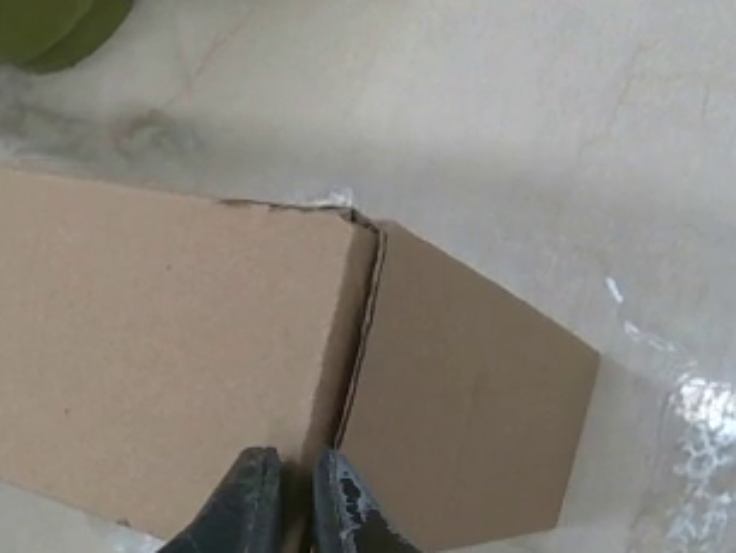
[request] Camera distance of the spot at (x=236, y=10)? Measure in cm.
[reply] The depth is 41.0cm.
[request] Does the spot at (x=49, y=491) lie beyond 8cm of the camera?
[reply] Yep
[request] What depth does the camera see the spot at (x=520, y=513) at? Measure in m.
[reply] The spot at (x=520, y=513) sits about 0.261m away.
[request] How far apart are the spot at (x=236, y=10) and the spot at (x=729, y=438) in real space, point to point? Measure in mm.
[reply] Looks like 261mm.
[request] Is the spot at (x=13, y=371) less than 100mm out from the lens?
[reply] Nope
